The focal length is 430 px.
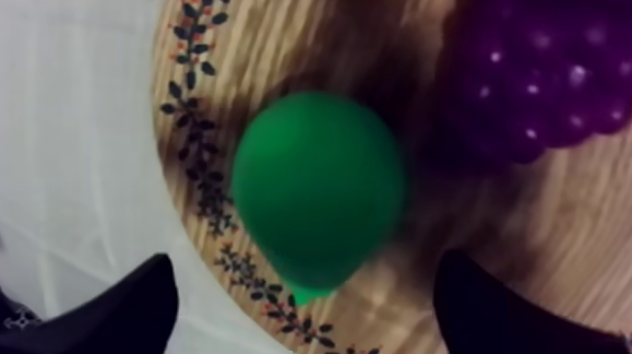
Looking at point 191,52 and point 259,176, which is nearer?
point 259,176

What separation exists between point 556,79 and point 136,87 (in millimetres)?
191

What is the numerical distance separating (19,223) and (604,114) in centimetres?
36.9

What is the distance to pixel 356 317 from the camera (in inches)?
8.17

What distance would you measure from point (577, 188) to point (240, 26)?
162mm

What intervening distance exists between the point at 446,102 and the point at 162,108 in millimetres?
128

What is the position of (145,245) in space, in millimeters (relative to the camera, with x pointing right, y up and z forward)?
(-103, -41, 240)

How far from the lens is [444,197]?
17.9 cm

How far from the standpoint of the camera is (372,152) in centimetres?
13.6

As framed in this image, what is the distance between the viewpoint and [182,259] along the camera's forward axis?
234 millimetres

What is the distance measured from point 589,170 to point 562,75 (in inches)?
2.84

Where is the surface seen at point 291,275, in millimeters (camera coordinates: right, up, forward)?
(-9, -37, 155)

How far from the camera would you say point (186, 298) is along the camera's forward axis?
244 millimetres

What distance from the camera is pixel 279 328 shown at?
21.8cm

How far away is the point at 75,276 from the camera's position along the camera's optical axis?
27.3cm

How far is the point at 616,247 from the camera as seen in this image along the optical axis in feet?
0.529

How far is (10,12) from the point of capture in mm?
211

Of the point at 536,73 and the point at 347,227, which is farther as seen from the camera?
the point at 347,227

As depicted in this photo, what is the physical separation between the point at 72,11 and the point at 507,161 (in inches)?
9.11

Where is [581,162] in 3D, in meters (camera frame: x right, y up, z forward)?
(0.113, 0.006, 0.156)

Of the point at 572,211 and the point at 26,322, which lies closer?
the point at 572,211

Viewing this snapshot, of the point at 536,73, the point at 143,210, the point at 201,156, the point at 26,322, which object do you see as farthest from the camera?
the point at 26,322

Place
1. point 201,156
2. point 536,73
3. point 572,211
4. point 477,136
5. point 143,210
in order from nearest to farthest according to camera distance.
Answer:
point 536,73 → point 477,136 → point 572,211 → point 201,156 → point 143,210
